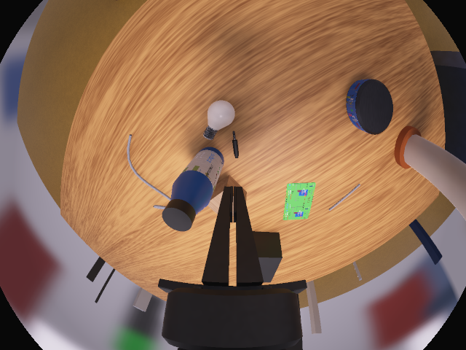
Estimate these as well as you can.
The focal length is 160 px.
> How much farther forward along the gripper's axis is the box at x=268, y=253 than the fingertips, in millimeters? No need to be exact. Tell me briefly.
That'd be 21 millimetres.
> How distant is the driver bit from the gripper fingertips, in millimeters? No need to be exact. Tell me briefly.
It measures 245 millimetres.
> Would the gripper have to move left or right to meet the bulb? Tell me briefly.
Left, no doubt.
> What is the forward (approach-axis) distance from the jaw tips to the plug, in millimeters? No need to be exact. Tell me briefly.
Roughly 102 millimetres ahead of the tips.
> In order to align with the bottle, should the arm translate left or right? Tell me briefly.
Left, I think.
